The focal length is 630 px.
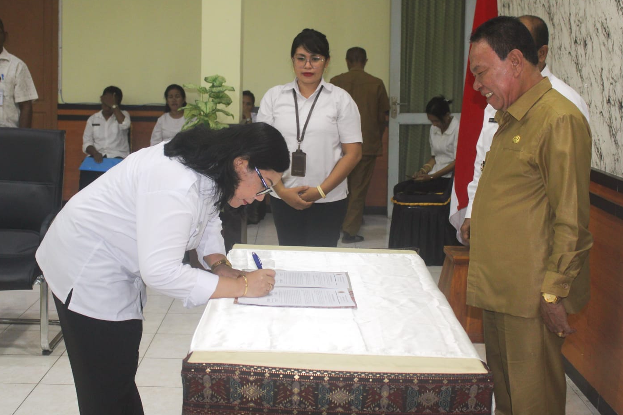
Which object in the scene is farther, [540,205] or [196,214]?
[540,205]

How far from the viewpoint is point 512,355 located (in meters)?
1.94

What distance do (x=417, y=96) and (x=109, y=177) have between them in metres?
5.13

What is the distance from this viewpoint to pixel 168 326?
3459 millimetres

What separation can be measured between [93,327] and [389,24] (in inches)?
221

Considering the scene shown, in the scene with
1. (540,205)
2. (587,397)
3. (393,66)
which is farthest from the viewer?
(393,66)

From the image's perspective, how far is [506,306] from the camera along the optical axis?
1882 mm

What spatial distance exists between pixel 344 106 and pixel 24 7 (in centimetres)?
527

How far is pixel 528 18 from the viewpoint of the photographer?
7.59 feet

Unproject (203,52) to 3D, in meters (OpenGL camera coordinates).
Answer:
(-0.73, 1.06, -4.29)

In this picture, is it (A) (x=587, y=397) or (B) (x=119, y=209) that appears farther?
(A) (x=587, y=397)

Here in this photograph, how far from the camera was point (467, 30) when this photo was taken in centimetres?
617

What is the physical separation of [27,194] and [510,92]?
2.38m

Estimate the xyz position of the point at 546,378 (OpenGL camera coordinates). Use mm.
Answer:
(722, -527, -1929)

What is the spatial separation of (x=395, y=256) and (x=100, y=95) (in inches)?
217

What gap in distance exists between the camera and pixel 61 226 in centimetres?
165

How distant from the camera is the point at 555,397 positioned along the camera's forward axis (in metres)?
1.95

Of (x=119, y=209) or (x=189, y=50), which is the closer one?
(x=119, y=209)

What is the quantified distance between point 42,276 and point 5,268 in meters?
0.16

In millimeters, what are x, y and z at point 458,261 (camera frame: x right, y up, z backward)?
(745, -274, -3178)

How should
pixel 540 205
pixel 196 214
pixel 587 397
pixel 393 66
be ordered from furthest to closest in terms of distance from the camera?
pixel 393 66, pixel 587 397, pixel 540 205, pixel 196 214

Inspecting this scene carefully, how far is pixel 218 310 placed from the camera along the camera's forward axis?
166cm

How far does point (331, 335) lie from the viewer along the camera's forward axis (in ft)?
5.02
